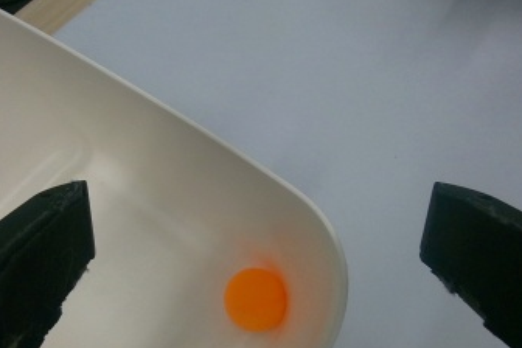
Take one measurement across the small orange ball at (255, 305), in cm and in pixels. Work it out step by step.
True size: about 4.0 cm
Edge pixels: (255, 269), (255, 331)
Size in pixels = 331 - 269 = 62 px
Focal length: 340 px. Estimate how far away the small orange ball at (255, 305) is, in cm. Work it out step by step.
Distance from the camera = focal length * true size / size in pixels = 340 * 4.0 / 62 = 21.9 cm
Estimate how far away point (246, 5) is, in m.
0.379
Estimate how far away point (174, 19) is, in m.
0.378
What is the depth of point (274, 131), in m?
0.309
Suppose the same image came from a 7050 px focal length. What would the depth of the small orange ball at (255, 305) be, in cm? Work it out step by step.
Distance from the camera = focal length * true size / size in pixels = 7050 * 4.0 / 62 = 454.8 cm
